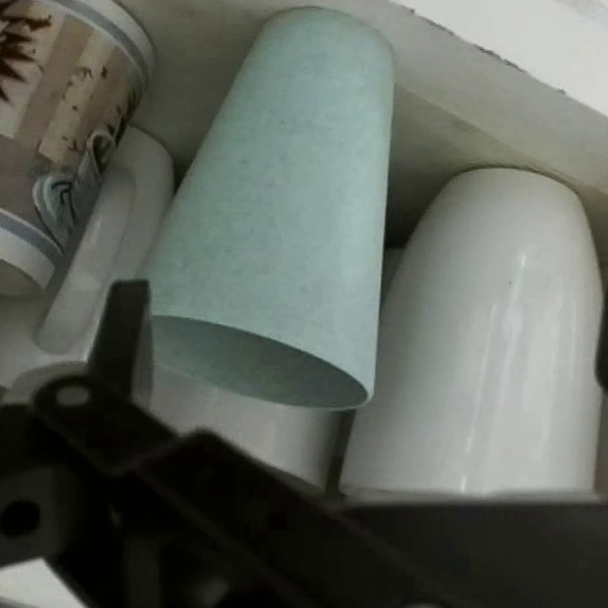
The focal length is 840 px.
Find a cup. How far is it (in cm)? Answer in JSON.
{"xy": [281, 215], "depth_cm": 25.7}
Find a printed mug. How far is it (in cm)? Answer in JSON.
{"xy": [19, 123], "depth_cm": 30.8}
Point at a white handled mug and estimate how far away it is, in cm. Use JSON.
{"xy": [104, 258], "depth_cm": 35.4}
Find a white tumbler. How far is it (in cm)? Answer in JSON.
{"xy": [488, 327], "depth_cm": 33.2}
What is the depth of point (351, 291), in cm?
25.6
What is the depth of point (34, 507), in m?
0.115
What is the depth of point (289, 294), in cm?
24.3
